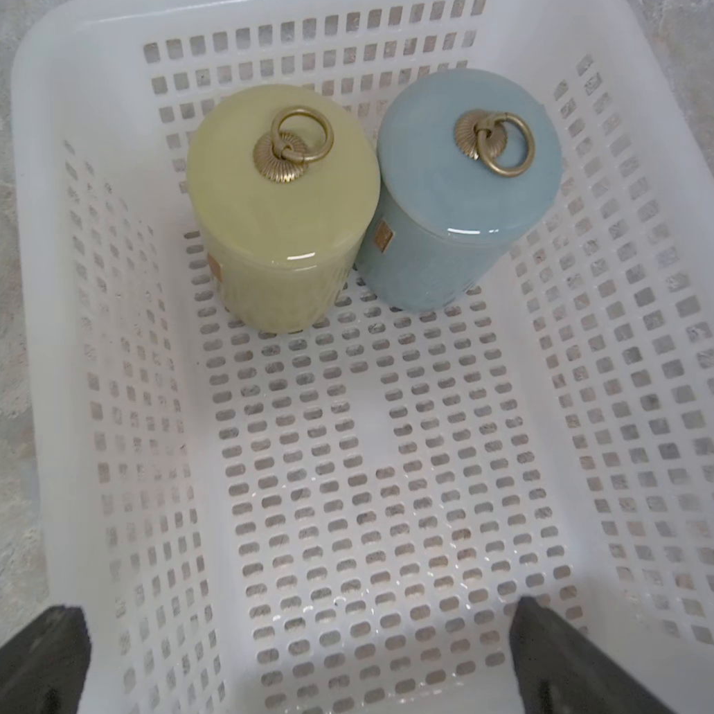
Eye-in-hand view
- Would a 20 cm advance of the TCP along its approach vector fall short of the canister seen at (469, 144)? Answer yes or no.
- No.
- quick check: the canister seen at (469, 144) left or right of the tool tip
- Right.
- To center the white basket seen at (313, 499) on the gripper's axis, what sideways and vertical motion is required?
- 0.005 m right and 0.087 m down.
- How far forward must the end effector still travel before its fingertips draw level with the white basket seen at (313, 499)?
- 0.125 m.
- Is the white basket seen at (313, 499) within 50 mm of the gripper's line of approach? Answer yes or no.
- No.
